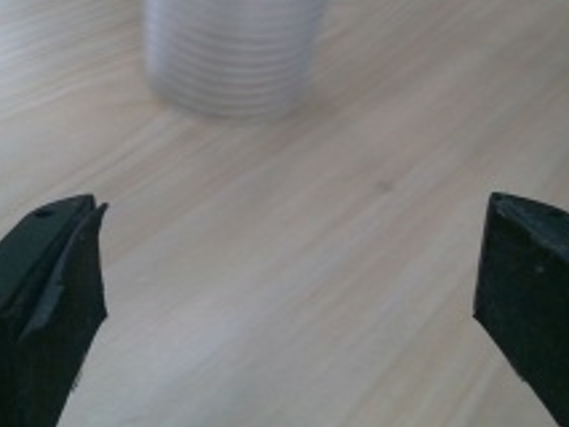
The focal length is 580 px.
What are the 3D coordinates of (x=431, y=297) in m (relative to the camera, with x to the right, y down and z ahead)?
(0.048, 0.028, 0.200)

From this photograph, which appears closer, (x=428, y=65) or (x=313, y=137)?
(x=313, y=137)

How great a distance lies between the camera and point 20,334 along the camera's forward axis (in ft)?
0.22

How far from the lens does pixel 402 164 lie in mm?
239

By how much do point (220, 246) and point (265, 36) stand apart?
77mm

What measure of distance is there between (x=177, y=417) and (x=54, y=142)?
0.11m

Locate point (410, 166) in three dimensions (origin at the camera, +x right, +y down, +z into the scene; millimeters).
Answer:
(50, -19, 240)

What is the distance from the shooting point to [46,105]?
0.713 feet

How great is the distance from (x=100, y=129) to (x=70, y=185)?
3.0cm

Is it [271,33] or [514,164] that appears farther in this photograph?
[514,164]

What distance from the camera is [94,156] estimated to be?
207 mm

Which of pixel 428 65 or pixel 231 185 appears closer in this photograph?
pixel 231 185

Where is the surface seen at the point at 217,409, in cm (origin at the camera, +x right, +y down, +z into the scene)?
(-1.9, 5.4, 16.0)

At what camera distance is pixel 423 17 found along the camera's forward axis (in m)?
0.32

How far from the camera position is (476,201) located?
235mm

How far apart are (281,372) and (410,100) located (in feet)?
0.49

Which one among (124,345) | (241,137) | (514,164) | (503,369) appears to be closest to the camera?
(124,345)

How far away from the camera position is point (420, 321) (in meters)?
0.19

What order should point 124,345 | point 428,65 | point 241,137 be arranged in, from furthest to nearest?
point 428,65
point 241,137
point 124,345

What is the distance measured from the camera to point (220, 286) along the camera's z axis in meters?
0.18

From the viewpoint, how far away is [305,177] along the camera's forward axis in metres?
0.22

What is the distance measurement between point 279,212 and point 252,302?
39 millimetres
